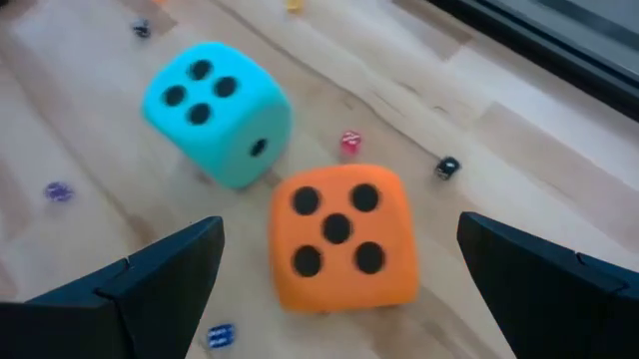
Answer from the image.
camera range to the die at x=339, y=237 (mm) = 173
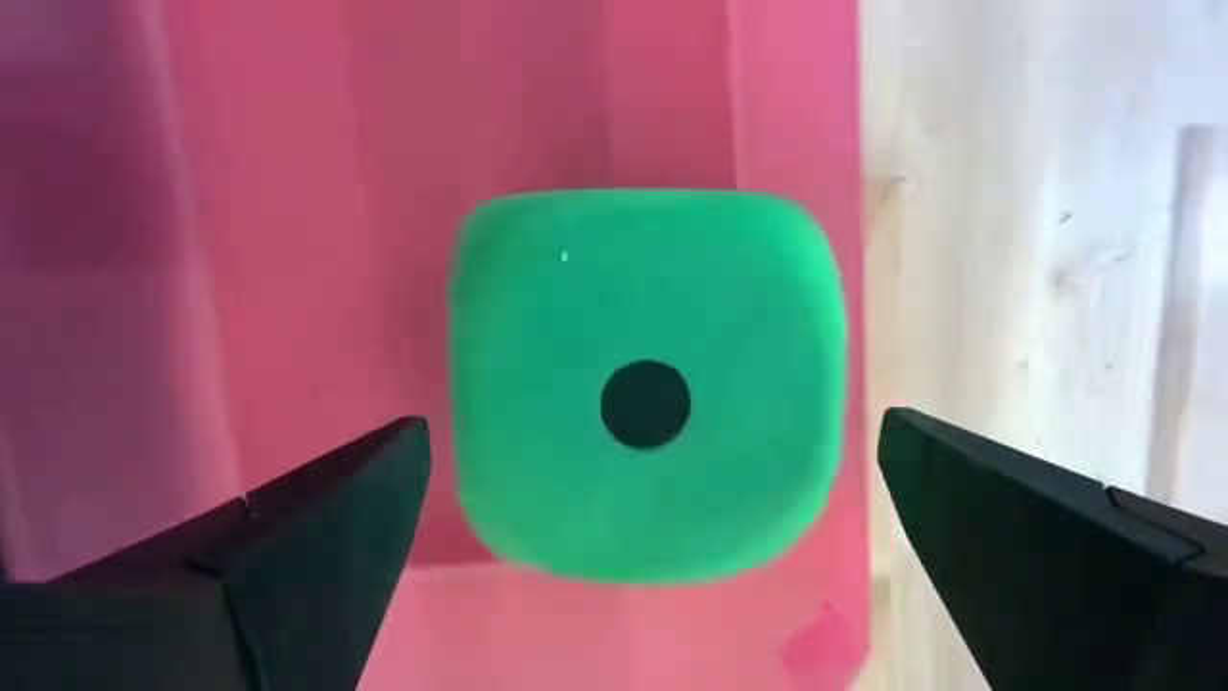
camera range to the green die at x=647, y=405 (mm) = 118
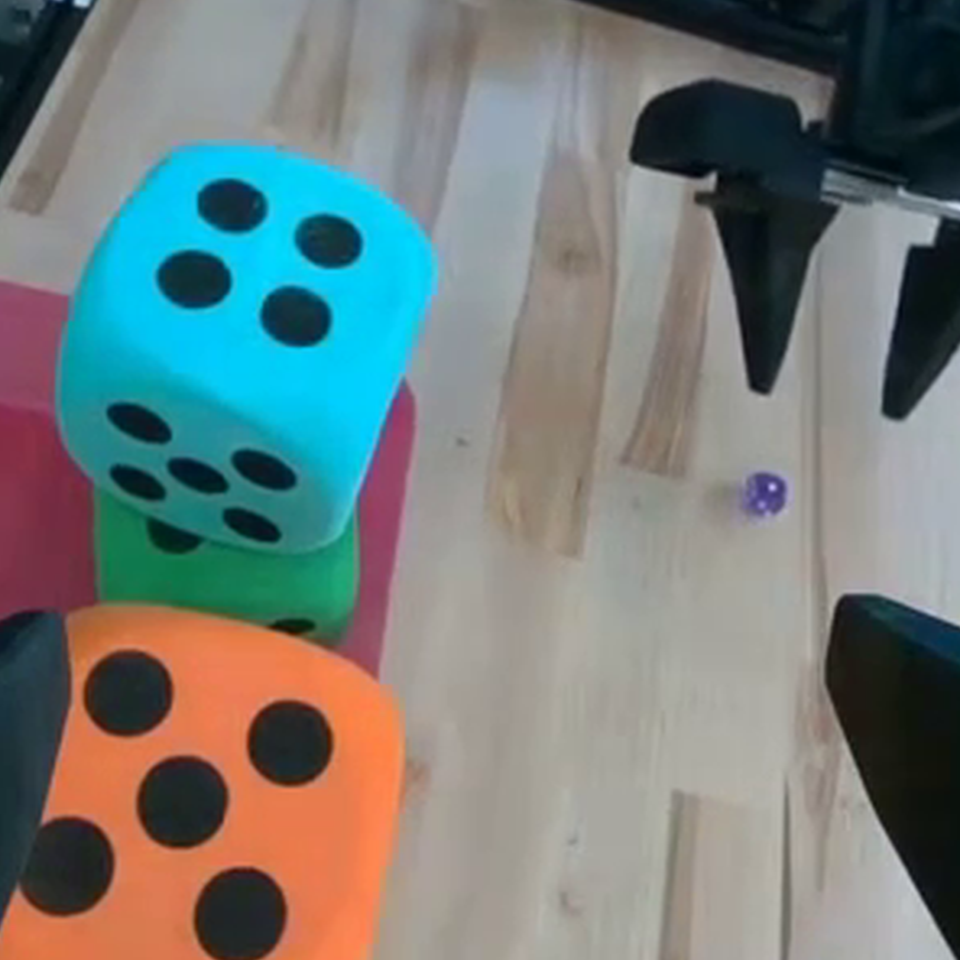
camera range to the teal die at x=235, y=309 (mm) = 247
